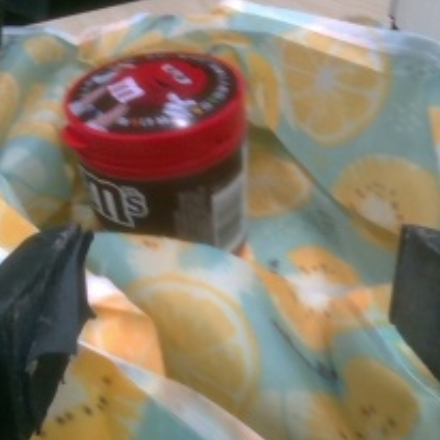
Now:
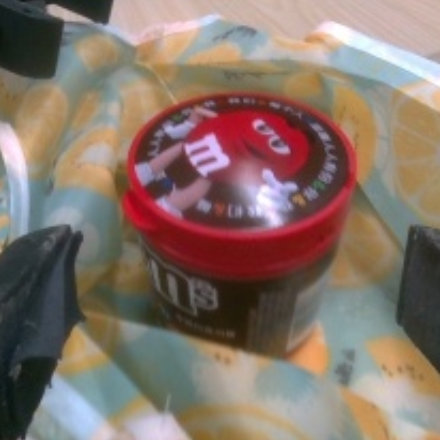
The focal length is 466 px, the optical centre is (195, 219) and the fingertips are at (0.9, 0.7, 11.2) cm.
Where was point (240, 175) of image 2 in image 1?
[151, 99]
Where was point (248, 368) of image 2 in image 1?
[172, 248]
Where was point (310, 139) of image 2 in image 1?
[207, 73]
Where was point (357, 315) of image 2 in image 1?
[280, 234]
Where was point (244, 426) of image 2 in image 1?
[170, 288]
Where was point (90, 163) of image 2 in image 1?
[37, 121]
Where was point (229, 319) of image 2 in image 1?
[159, 224]
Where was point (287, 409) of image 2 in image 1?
[205, 274]
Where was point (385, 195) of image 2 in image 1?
[289, 131]
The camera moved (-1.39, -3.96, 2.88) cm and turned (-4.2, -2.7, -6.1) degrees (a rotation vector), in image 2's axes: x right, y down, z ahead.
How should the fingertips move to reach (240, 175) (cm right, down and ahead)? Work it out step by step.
In image 1: (151, 99)
Lens distortion: small
Corrected for the turn = (151, 99) rotated by (4.2, 2.7, 6.1) degrees = (187, 59)
Disparity in y = 59 - 175 = -116 px
Pixels from centre = 59 - 219 = -160 px
Depth = (focal length · move down - pixels from centre · move ahead) / disparity = (466 · (-3.96) - (-160) · 2.88) / (-116) = (-1845.36 - (-460.8)) / (-116) = -1384.56 / (-116) = 11.9 cm
Right of the camera = (x - centre x) · depth / focal length = (240 - 195) · 11.9 / 466 = 1.1 cm
Down from the camera = (y - centre y) · depth / focal length = (175 - 219) · 11.9 / 466 = -1.1 cm
From the fingertips = (right, down, depth) - fingertips = (1.1, -1.1, 11.9) - (0.9, 0.7, 11.2) = (0.2, -1.8, 0.7) cm
If I closed now, would that point be between the fingertips? maybe
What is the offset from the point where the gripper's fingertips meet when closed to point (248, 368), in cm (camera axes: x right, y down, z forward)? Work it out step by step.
In image 1: (172, 248)
Lens distortion: small
Corrected for the turn = (172, 248) rotated by (4.2, 2.7, 6.1) degrees = (193, 212)
Disparity in y = 212 - 368 = -156 px
Pixels from centre = 212 - 219 = -7 px
Depth = (focal length · move down - pixels from centre · move ahead) / disparity = (466 · (-3.96) - (-7) · 2.88) / (-156) = (-1845.36 - (-20.16)) / (-156) = -1825.2 / (-156) = 11.7 cm
Right of the camera = (x - centre x) · depth / focal length = (248 - 195) · 11.7 / 466 = 1.3 cm
Down from the camera = (y - centre y) · depth / focal length = (368 - 219) · 11.7 / 466 = 3.7 cm
From the fingertips = (right, down, depth) - fingertips = (1.3, 3.7, 11.7) - (0.9, 0.7, 11.2) = (0.4, 3.0, 0.5) cm
If I closed now, would that point be between the fingertips? no
